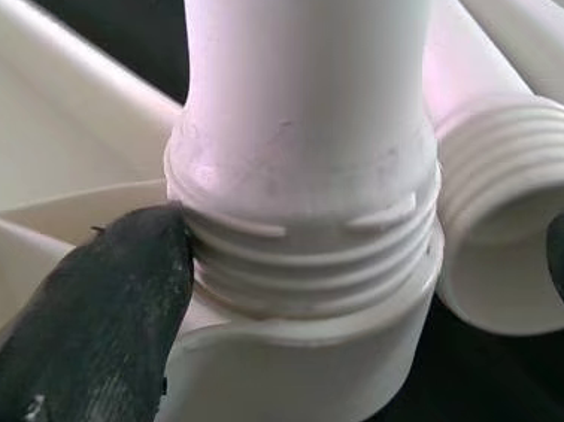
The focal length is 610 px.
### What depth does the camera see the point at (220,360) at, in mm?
Around 103 mm.

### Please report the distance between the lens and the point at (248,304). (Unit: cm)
Around 10 cm.

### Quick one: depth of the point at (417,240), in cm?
Around 10 cm.

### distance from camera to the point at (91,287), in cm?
Around 7 cm.

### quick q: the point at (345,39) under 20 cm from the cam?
Yes.

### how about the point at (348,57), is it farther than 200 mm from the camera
No.

